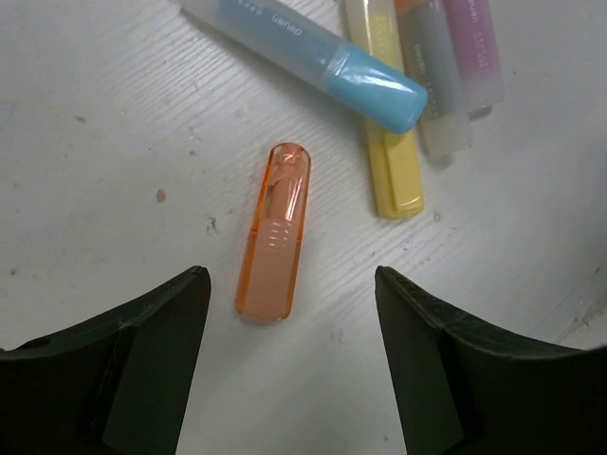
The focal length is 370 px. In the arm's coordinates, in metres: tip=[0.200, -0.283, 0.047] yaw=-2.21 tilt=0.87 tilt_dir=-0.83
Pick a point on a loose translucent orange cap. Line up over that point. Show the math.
Loose translucent orange cap: at (275, 232)
Spot straight below the gripper: (281, 265)
Offset right in the image ≈ -0.004 m
Offset up in the image ≈ 0.015 m
Image right, in the arm's axes = (cos(yaw), sin(yaw)) = (cos(-2.21), sin(-2.21)) = (-0.597, -0.803)
Image up, in the arm's axes = (-sin(yaw), cos(yaw)) = (0.803, -0.597)
Move = offset right * image right + offset up * image up = -0.004 * (-0.597, -0.803) + 0.015 * (0.803, -0.597) = (0.014, -0.006) m
Goal = tip + move = (0.200, -0.283) + (0.014, -0.006) = (0.214, -0.289) m
Distance to move = sqrt(0.014^2 + (-0.006)^2) = 0.015 m
Already lined up (within 0.02 m)? 0.015 < 0.02, so yes
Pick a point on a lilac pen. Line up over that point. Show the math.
Lilac pen: at (472, 47)
Spot straight below the gripper: (281, 265)
Offset right in the image ≈ 0.098 m
Offset up in the image ≈ 0.108 m
Image right, in the arm's axes = (cos(yaw), sin(yaw)) = (cos(-2.21), sin(-2.21)) = (-0.597, -0.803)
Image up, in the arm's axes = (-sin(yaw), cos(yaw)) = (0.803, -0.597)
Move = offset right * image right + offset up * image up = 0.098 * (-0.597, -0.803) + 0.108 * (0.803, -0.597) = (0.028, -0.143) m
Goal = tip + move = (0.200, -0.283) + (0.028, -0.143) = (0.228, -0.426) m
Distance to move = sqrt(0.028^2 + (-0.143)^2) = 0.146 m
Already lined up (within 0.02 m)? 0.146 >= 0.02, so no
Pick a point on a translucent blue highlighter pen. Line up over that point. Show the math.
Translucent blue highlighter pen: at (313, 52)
Spot straight below the gripper: (281, 265)
Offset right in the image ≈ 0.012 m
Offset up in the image ≈ 0.093 m
Image right, in the arm's axes = (cos(yaw), sin(yaw)) = (cos(-2.21), sin(-2.21)) = (-0.597, -0.803)
Image up, in the arm's axes = (-sin(yaw), cos(yaw)) = (0.803, -0.597)
Move = offset right * image right + offset up * image up = 0.012 * (-0.597, -0.803) + 0.093 * (0.803, -0.597) = (0.068, -0.065) m
Goal = tip + move = (0.200, -0.283) + (0.068, -0.065) = (0.268, -0.348) m
Distance to move = sqrt(0.068^2 + (-0.065)^2) = 0.094 m
Already lined up (within 0.02 m)? 0.094 >= 0.02, so no
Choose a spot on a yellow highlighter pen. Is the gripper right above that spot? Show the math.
Yellow highlighter pen: at (391, 152)
Spot straight below the gripper: (281, 265)
Offset right in the image ≈ 0.053 m
Offset up in the image ≈ 0.053 m
Image right, in the arm's axes = (cos(yaw), sin(yaw)) = (cos(-2.21), sin(-2.21)) = (-0.597, -0.803)
Image up, in the arm's axes = (-sin(yaw), cos(yaw)) = (0.803, -0.597)
Move = offset right * image right + offset up * image up = 0.053 * (-0.597, -0.803) + 0.053 * (0.803, -0.597) = (0.011, -0.074) m
Goal = tip + move = (0.200, -0.283) + (0.011, -0.074) = (0.211, -0.357) m
Distance to move = sqrt(0.011^2 + (-0.074)^2) = 0.075 m
Lined up (within 0.02 m)? 0.075 >= 0.02, so no
